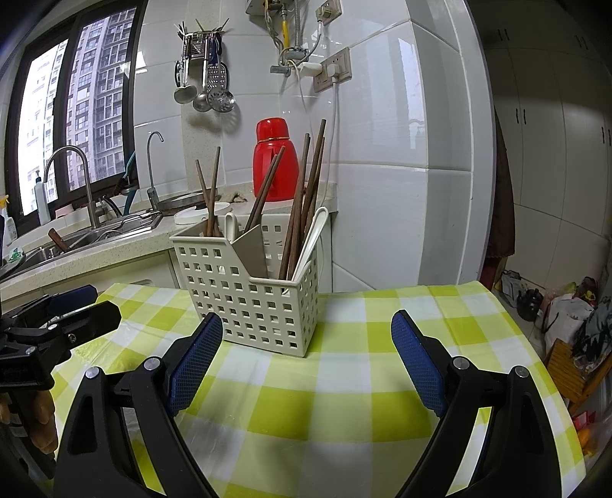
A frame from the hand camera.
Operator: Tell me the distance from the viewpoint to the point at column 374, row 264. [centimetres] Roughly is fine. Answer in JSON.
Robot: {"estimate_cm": 55}
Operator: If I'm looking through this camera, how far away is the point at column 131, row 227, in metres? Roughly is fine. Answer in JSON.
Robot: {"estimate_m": 0.56}
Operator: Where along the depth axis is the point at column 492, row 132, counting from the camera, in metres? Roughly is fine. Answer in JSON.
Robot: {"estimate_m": 0.34}
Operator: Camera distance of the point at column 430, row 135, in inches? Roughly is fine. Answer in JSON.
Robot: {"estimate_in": 13}
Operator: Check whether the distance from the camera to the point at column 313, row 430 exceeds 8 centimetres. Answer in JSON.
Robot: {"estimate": true}
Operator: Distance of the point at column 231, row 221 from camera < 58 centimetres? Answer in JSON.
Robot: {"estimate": true}
